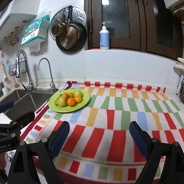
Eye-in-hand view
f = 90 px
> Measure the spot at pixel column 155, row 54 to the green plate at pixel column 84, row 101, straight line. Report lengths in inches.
About 22.6 inches, straight-line.
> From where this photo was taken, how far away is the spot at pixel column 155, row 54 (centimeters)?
Estimated at 45.1 centimeters.
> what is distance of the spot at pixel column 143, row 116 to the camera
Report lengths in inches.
Depth: 12.0 inches.
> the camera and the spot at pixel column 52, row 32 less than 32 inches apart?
yes
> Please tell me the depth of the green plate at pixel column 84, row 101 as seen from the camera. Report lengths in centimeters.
The camera is 41.9 centimeters from the green plate at pixel column 84, row 101.
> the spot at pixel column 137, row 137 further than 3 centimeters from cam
yes
